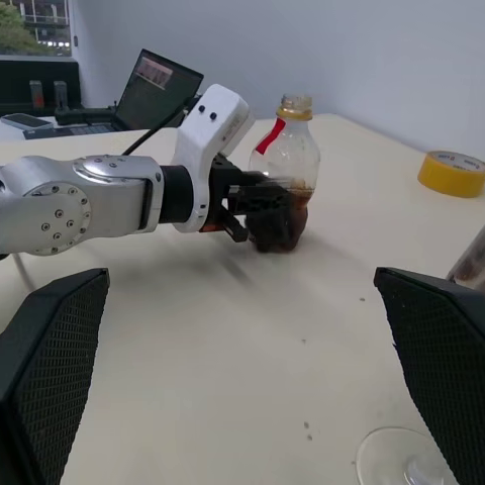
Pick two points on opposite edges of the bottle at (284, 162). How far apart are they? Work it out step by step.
Actual size ≈ 14.5 cm
Edges: (278, 252), (289, 95)
Size in pixels = √((289 − 278)² + (252 − 95)²) = 157 px
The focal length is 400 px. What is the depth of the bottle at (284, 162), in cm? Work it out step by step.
Depth = focal length × actual size ÷ size in pixels = 400 × 14.5 ÷ 157 = 36.9 cm
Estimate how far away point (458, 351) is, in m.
0.07
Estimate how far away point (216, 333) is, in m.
0.30
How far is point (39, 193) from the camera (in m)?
0.25
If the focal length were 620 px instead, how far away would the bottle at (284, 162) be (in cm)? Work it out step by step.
Depth = focal length × actual size ÷ size in pixels = 620 × 14.5 ÷ 157 = 57.3 cm
